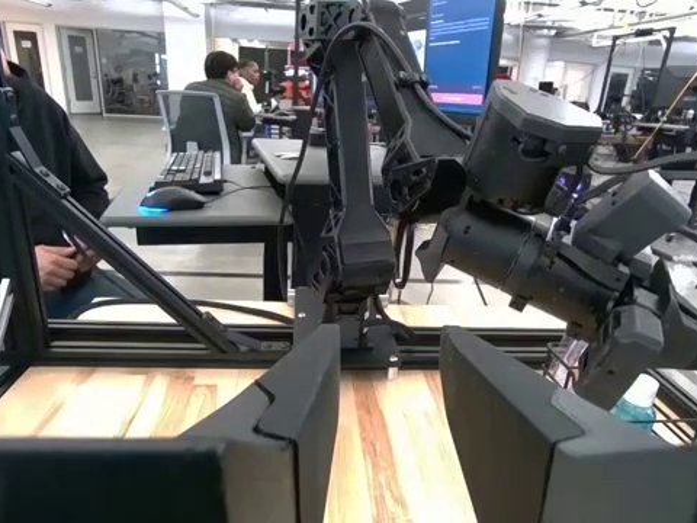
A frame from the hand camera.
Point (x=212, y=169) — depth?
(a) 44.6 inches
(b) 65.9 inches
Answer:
a
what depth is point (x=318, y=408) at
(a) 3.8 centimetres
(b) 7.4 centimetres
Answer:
b
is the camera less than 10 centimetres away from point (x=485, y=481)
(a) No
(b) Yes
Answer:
b
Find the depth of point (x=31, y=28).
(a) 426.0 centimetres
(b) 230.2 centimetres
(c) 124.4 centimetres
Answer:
a
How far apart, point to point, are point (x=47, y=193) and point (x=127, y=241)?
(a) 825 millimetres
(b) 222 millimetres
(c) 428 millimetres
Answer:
c
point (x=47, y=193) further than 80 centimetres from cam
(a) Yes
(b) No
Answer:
b
